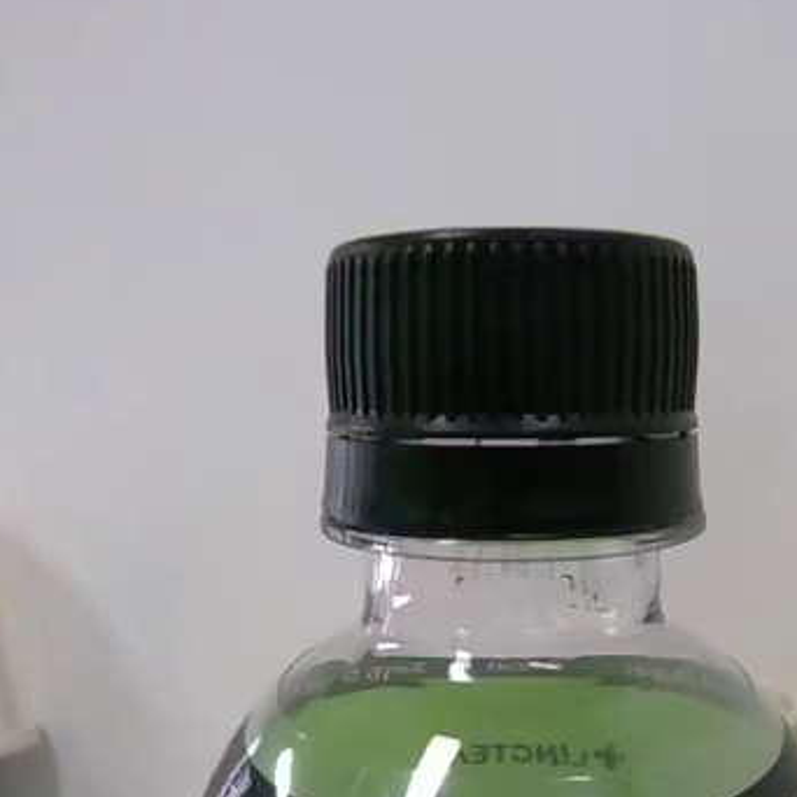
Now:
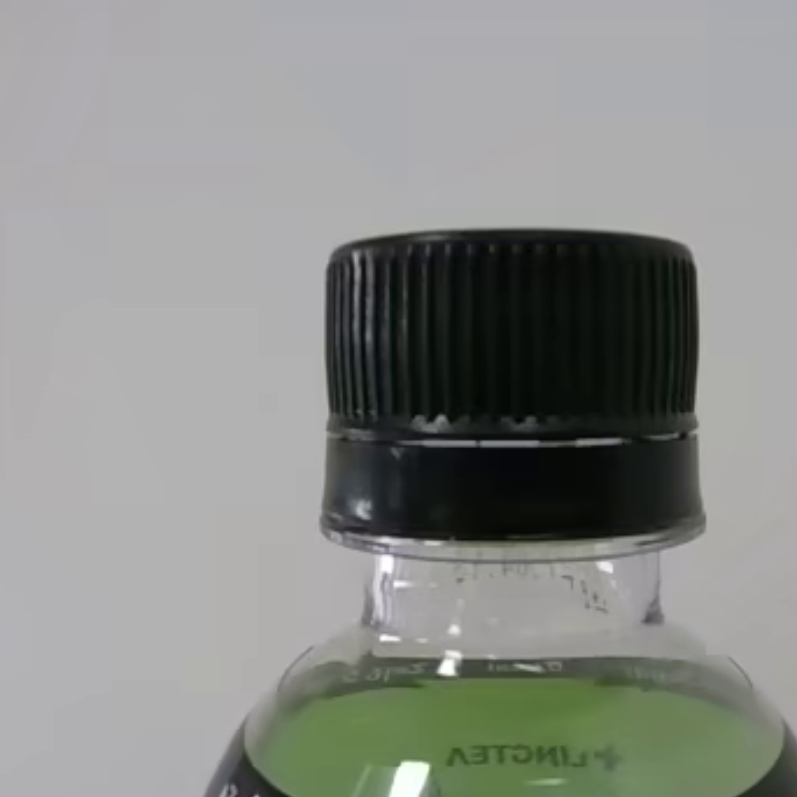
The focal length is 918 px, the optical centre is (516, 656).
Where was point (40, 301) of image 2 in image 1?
[214, 81]
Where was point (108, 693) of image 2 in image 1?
[208, 371]
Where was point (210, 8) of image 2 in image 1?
out of view
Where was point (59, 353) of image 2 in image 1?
[222, 119]
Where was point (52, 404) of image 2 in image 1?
[209, 155]
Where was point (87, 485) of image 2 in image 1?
[224, 216]
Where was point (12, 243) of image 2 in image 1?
[200, 38]
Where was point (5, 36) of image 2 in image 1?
out of view
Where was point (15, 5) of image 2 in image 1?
out of view
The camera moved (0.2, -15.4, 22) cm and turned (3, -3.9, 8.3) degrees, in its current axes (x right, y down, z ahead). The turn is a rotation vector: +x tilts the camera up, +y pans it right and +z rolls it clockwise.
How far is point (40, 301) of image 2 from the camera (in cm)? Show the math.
Match in image 1: (214, 81)
Lens distortion: too large to triangulate
Depth by eye ≈ 38.3 cm
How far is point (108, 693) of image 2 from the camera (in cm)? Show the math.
Match in image 1: (208, 371)
Lens distortion: small
With the camera's turn undone = (208, 371) rotated by (-3, 3.9, -8.3) degrees = (247, 469)
Disparity in y = 469 − 693 = -224 px
Pixels from centre = 469 − 656 = -187 px
Depth = (focal length × move down − pixels from centre × move ahead) ÷ disparity = (918 × (-15.4) − (-187) × 22) ÷ (-224) = (-14137.2 − (-4114)) ÷ (-224) = -10023.2 ÷ (-224) = 44.7 cm
